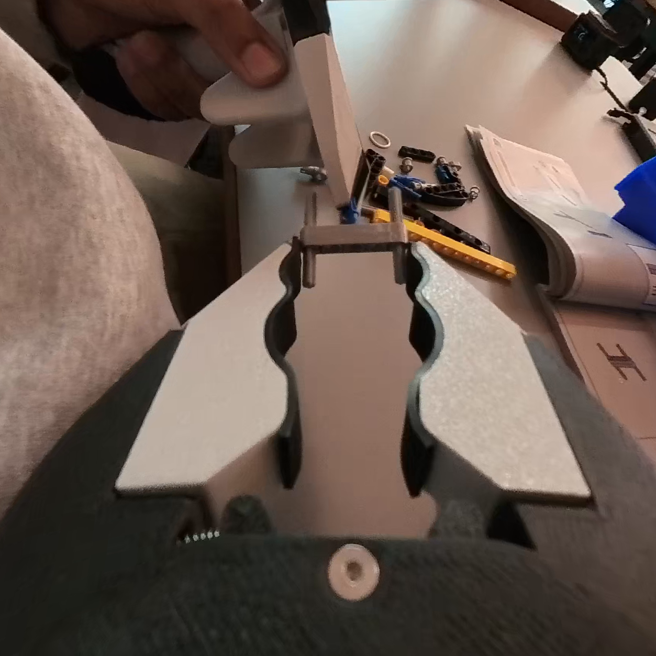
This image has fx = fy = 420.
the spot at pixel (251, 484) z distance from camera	73 millimeters
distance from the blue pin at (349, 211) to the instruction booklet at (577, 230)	209 millimeters
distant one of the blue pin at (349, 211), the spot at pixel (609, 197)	the spot at pixel (609, 197)
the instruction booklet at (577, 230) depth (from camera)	277 millimeters
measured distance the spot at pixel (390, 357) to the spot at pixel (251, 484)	139 millimeters
